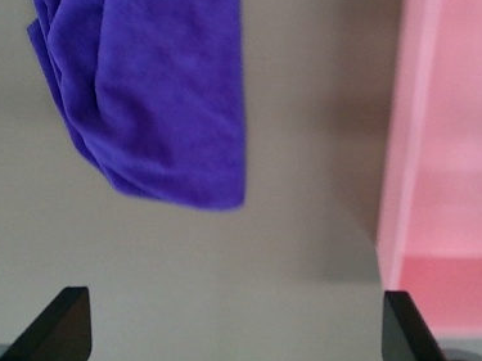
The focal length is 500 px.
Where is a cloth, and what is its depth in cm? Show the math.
Pixel: (151, 66)
Edge pixels: (29, 25), (242, 60)
Size in pixels = sqrt((242 - 29)**2 + (60 - 25)**2) = 216 px
Real size ~ 18.7 cm
Depth = focal length * real size / size in pixels = 500 * 18.7 / 216 = 43.3 cm
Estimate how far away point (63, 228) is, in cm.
52.4
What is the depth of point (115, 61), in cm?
43.0
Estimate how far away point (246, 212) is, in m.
0.516
